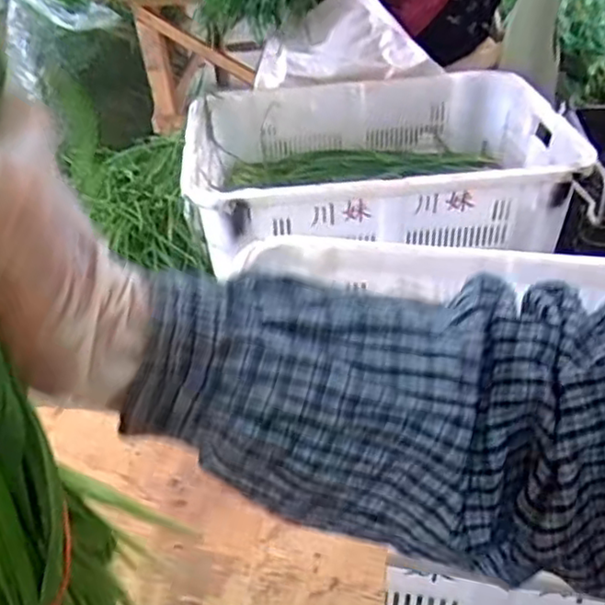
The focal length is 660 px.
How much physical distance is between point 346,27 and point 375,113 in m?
0.190

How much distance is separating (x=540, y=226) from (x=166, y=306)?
41.93 inches

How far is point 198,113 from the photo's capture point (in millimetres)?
1370

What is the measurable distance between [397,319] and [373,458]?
5.2 centimetres

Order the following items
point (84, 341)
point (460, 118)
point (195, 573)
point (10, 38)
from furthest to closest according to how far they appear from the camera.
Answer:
1. point (10, 38)
2. point (460, 118)
3. point (195, 573)
4. point (84, 341)

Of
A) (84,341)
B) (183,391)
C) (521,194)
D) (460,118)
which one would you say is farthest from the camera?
(460,118)

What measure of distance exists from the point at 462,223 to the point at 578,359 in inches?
36.32

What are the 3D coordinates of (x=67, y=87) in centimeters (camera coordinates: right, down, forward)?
(-65.2, -59.4, 184.4)

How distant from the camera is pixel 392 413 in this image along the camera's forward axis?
0.750ft

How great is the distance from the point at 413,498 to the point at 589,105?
1491mm

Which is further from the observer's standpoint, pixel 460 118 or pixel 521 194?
pixel 460 118

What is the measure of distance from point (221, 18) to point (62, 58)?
1.781 ft

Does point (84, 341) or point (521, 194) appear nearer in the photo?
point (84, 341)

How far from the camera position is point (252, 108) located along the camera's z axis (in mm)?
1419

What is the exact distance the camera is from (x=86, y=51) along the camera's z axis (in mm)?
1820

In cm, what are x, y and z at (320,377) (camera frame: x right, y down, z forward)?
(0.6, 2.6, 22.5)

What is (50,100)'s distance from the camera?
74.03 inches

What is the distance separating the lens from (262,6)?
1.434 meters

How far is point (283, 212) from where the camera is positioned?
3.497 feet

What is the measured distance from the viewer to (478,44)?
1.485m

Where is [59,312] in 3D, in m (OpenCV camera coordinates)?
(-0.069, 0.003, 0.186)

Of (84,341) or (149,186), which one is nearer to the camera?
(84,341)

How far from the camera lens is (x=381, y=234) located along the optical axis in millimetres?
1158
